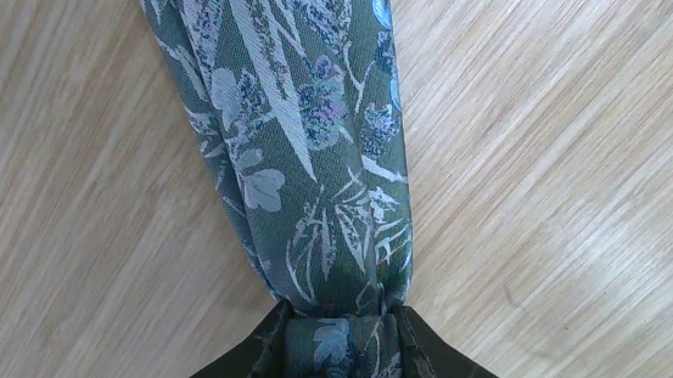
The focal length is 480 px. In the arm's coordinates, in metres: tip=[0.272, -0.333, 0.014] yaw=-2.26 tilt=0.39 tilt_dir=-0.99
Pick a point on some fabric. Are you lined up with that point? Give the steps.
Fabric: at (274, 37)
Where the gripper would land: (344, 301)
Gap right in the image ≈ -0.016 m
Gap up in the image ≈ 0.078 m
Image right, in the arm's axes = (cos(yaw), sin(yaw)) = (cos(-2.26), sin(-2.26)) = (-0.636, -0.772)
Image up, in the arm's axes = (-sin(yaw), cos(yaw)) = (0.772, -0.636)
Move = gap right × image right + gap up × image up = -0.016 × (-0.636, -0.772) + 0.078 × (0.772, -0.636) = (0.070, -0.037) m
Target = tip + move = (0.272, -0.333) + (0.070, -0.037) = (0.342, -0.370) m
Distance to move = √(0.070² + (-0.037)²) = 0.079 m
Lined up (within 0.02 m)? 0.079 ≥ 0.02, so no
